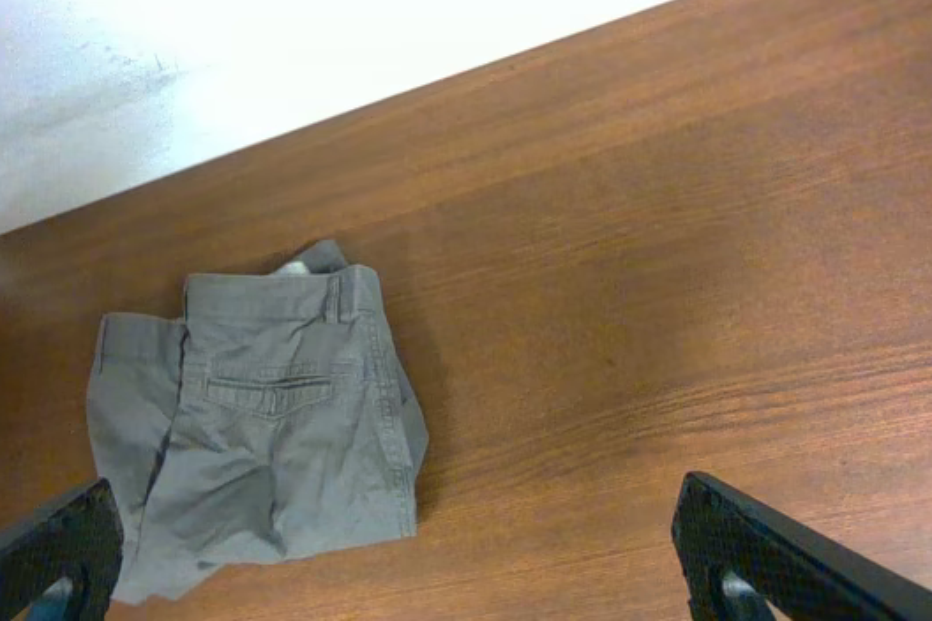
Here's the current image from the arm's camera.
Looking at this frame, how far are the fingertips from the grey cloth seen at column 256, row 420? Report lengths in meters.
Around 0.416 m to the grey cloth seen at column 256, row 420.
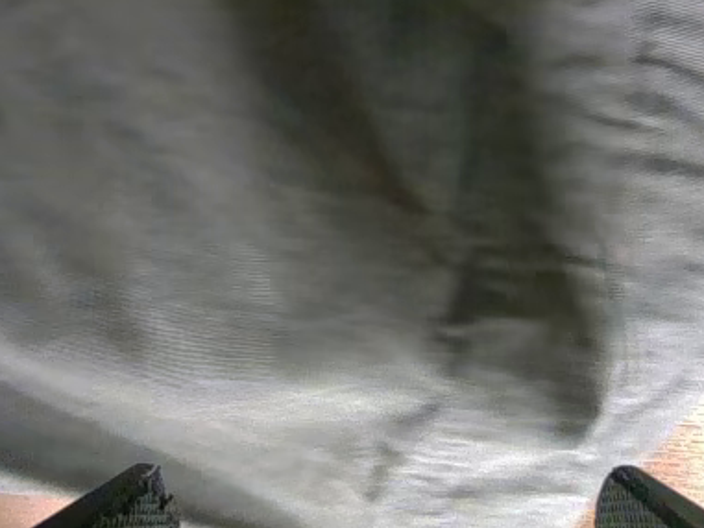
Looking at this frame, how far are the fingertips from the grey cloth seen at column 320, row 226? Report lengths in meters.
Around 0.069 m to the grey cloth seen at column 320, row 226.
